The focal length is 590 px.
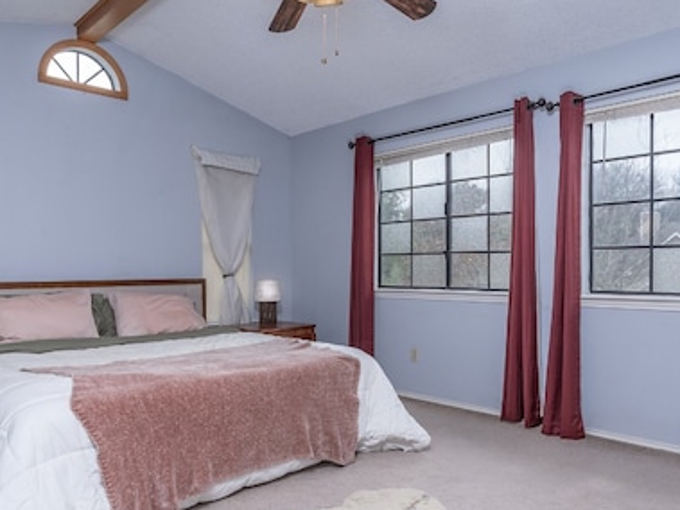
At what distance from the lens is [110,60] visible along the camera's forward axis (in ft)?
14.8

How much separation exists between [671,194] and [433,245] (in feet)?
5.71

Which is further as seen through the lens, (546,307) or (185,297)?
(185,297)

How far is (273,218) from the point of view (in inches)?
221

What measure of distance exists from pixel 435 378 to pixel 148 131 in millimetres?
2984

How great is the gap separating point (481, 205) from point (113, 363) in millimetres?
2849

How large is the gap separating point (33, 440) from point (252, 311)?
3.43m

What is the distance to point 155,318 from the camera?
4.09 meters

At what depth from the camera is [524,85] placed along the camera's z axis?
13.4 feet

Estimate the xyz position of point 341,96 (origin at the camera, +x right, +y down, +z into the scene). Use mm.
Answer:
(11, -1272, 4856)

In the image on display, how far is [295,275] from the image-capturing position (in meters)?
5.73

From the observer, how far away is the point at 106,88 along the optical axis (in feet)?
14.7

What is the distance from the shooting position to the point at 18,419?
202cm

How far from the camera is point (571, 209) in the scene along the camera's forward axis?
12.2 ft

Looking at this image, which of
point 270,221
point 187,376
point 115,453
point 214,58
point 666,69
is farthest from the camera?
point 270,221

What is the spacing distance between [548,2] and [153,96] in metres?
2.98

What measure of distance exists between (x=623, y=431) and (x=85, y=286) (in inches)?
148

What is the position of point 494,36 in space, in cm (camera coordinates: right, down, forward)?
(96, -134, 377)

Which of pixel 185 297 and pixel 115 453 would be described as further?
pixel 185 297

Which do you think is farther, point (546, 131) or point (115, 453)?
point (546, 131)

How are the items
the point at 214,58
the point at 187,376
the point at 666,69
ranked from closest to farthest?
the point at 187,376
the point at 666,69
the point at 214,58

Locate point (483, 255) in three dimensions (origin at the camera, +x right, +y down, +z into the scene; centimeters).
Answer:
(107, 1, 444)

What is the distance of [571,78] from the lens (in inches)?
152
